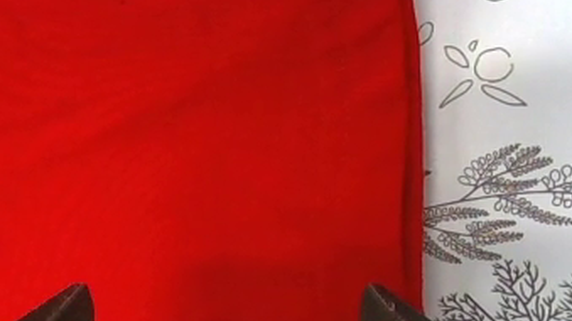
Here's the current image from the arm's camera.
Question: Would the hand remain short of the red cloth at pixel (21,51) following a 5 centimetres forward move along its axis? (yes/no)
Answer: yes

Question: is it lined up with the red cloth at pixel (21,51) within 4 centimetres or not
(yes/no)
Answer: no

